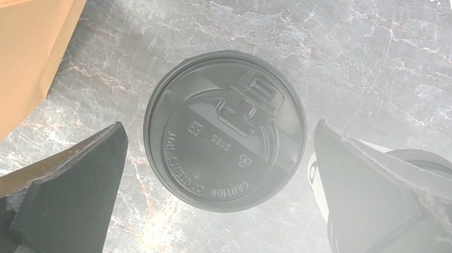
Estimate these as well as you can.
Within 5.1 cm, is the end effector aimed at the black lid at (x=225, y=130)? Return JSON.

{"answer": true}

